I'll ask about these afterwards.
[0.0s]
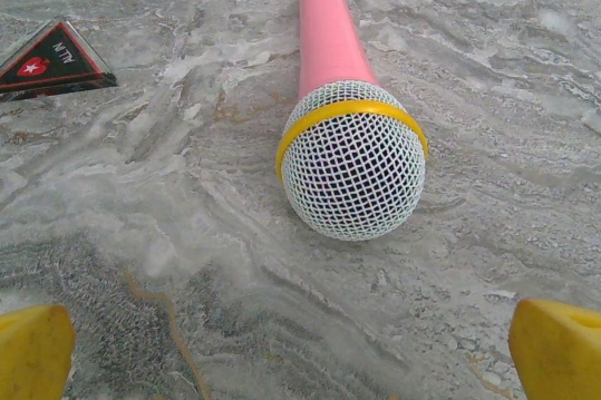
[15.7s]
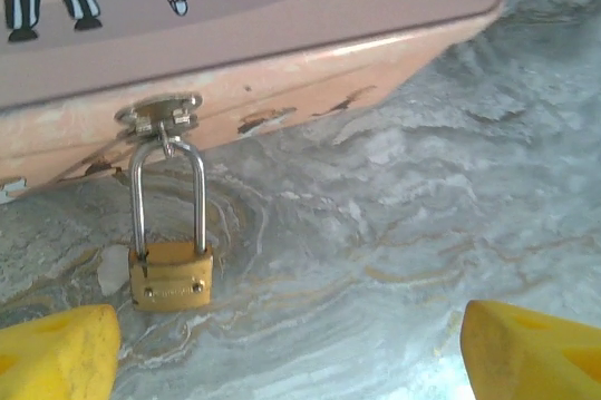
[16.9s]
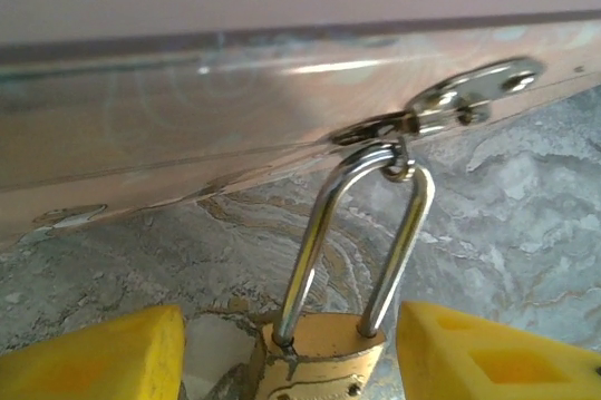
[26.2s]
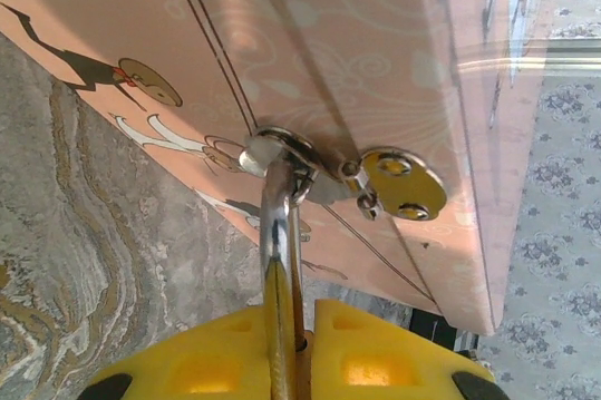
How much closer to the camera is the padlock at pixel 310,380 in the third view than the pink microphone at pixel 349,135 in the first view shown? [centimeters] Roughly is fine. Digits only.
4
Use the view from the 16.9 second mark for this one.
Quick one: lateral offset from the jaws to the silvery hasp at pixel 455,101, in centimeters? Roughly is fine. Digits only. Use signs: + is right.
+2
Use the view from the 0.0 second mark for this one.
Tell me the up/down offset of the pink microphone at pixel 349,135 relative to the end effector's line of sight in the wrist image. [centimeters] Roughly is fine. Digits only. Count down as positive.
-2
